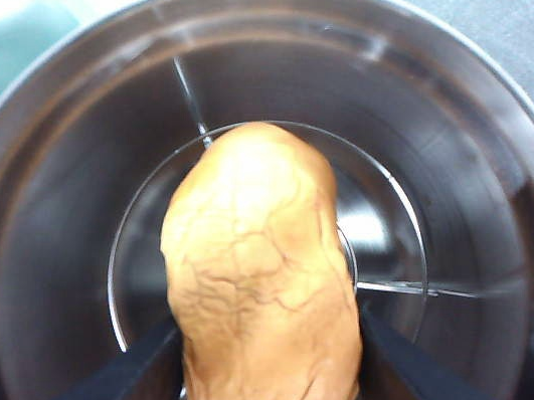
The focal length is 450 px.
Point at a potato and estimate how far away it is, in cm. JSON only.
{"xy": [260, 278], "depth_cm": 10.0}
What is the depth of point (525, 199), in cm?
11.3
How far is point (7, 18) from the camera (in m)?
0.134
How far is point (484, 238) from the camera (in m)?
0.129
